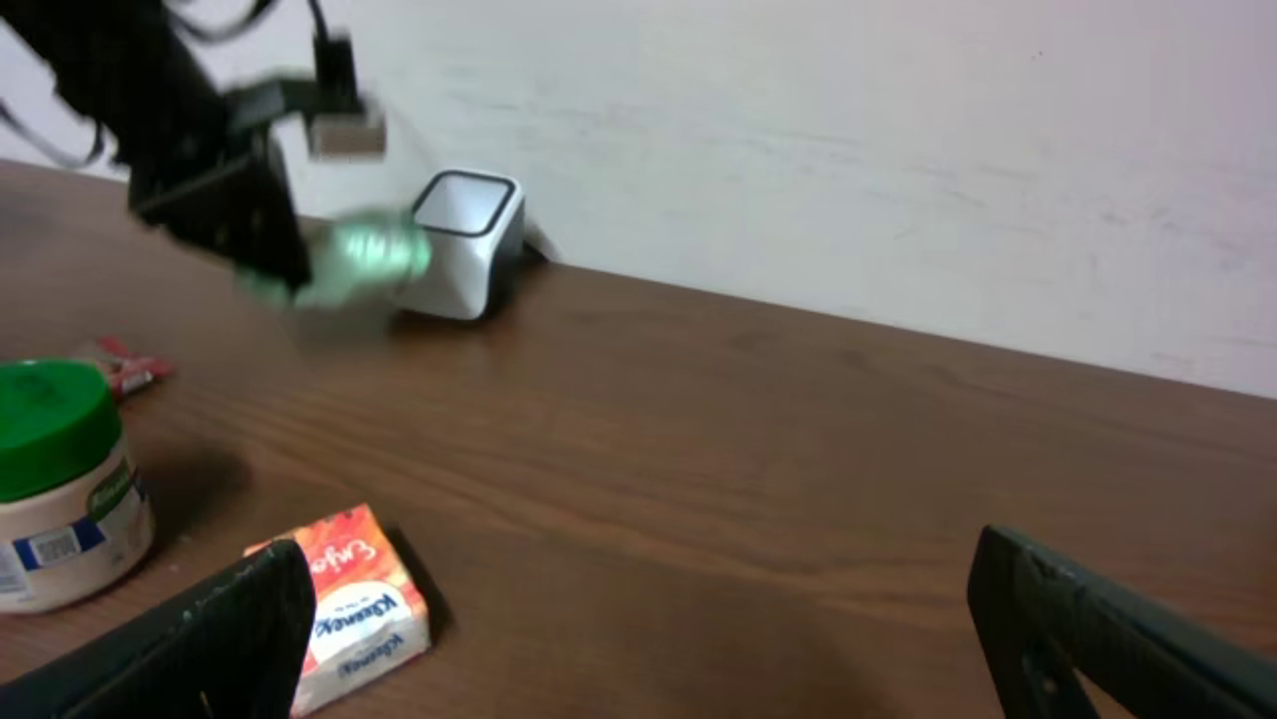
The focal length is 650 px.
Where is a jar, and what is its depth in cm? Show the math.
Position in the image: (76, 522)
Edges: (76, 362), (76, 598)
Size in pixels = 598 - 362 = 236 px
Real size ≈ 9.5 cm
Distance = focal length * real size / size in pixels = 650 * 9.5 / 236 = 26.2 cm
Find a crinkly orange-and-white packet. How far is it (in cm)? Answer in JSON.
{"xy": [370, 636], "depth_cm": 23.5}
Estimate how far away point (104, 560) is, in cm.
25.9
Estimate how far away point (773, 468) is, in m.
0.39
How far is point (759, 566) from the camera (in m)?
0.32
